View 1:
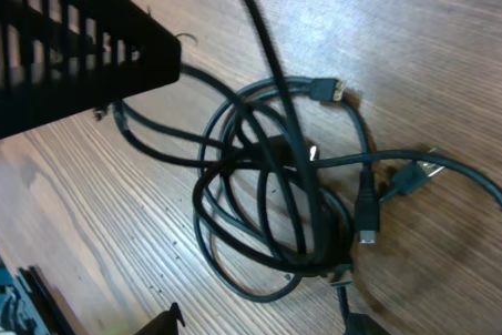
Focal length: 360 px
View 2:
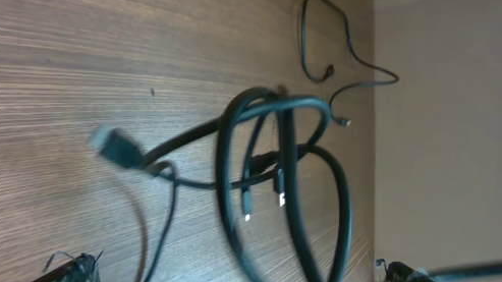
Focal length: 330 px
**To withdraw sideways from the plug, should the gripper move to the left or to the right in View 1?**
Left

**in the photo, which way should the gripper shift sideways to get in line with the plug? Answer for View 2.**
Left

